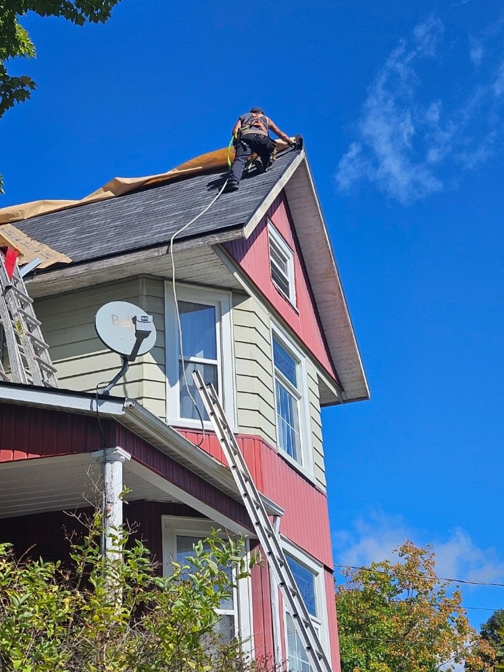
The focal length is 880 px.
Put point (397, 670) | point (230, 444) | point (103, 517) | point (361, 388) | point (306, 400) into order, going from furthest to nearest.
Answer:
1. point (397, 670)
2. point (361, 388)
3. point (306, 400)
4. point (230, 444)
5. point (103, 517)

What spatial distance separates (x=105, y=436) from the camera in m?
7.26

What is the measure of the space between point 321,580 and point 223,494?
372 centimetres

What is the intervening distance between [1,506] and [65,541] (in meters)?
0.77

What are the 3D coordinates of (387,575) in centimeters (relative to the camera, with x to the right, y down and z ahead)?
(480, 849, 3124)

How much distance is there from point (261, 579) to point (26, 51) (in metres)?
10.3

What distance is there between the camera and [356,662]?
28.4 metres

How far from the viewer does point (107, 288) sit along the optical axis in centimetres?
1103

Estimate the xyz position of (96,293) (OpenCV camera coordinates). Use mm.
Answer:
(-1964, -537, 11093)

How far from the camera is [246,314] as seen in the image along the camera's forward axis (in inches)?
450

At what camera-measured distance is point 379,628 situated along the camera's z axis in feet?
97.5

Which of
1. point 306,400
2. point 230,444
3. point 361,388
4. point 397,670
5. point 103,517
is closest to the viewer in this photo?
point 103,517

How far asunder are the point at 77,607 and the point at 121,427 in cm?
173

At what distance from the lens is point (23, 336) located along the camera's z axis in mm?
9459

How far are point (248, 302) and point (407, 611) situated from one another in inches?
877

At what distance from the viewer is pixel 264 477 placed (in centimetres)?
1063

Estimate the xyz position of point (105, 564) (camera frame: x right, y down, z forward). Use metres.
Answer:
(-0.92, 1.44, 5.55)

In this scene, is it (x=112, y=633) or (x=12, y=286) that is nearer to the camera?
(x=112, y=633)

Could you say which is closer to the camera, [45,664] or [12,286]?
[45,664]

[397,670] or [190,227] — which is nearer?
[190,227]

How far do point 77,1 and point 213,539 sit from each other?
940 centimetres

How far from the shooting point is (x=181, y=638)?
505 centimetres

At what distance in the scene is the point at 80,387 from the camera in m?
10.6
